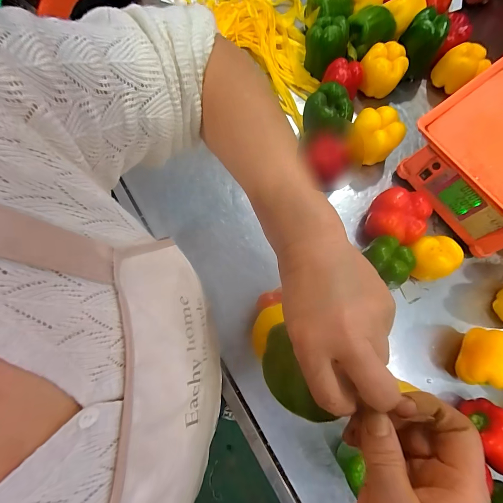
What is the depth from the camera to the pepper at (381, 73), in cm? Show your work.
Opposite edges: (381, 42), (381, 99)
True span across the line of sight: about 12.1 cm
Apparent span = 99 - 42 = 57 px
Focal length: about 280 px
Distance = focal length * true span / apparent span = 280 * 12.1 / 57 = 59.4 cm
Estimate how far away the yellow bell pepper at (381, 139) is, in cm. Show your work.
Opposite edges: (371, 107), (371, 165)
True span across the line of sight: about 11.5 cm
Apparent span = 165 - 107 = 58 px
Distance = focal length * true span / apparent span = 280 * 11.5 / 58 = 55.5 cm
